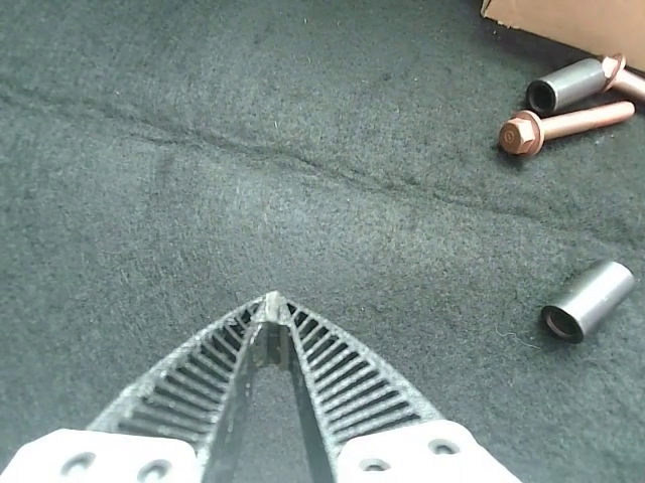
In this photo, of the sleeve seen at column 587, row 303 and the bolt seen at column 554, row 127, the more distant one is the bolt.
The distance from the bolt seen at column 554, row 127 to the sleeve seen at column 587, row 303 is 8 cm.
